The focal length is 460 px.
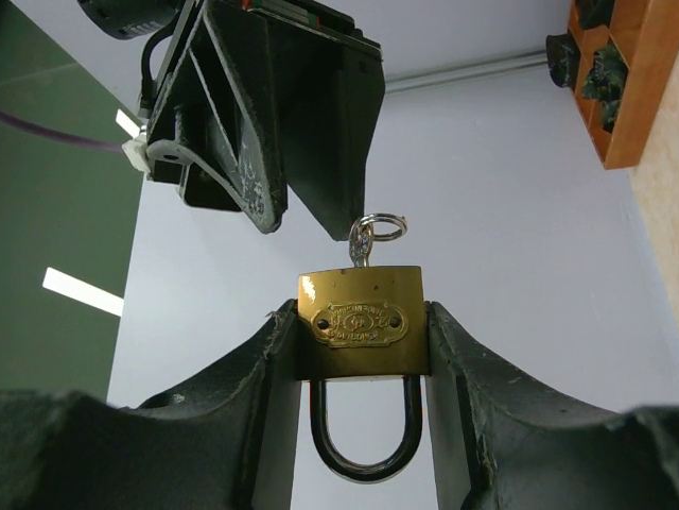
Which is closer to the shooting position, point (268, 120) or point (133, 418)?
point (133, 418)

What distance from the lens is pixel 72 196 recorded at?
2.30 meters

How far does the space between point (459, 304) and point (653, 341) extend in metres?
0.28

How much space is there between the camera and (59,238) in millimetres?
2227

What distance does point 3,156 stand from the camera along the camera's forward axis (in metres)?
2.55

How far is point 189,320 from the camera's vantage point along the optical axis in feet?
2.83

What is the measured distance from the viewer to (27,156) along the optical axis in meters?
2.50

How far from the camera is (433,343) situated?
105 mm

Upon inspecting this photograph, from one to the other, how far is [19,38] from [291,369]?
3397mm

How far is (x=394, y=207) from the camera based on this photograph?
0.83 meters

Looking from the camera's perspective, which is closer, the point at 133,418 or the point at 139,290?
the point at 133,418

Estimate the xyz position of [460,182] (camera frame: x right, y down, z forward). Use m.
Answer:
(0.219, -0.131, 0.813)

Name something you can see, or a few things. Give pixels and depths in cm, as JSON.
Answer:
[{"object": "padlock", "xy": [362, 305], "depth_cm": 12.6}]

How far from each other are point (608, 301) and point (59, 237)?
2329 mm

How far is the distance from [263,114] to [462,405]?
0.374 ft

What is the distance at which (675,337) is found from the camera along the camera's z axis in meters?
0.61

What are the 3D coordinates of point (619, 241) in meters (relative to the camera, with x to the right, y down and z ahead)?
(0.444, -0.021, 0.698)

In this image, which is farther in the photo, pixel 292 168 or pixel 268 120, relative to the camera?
pixel 292 168
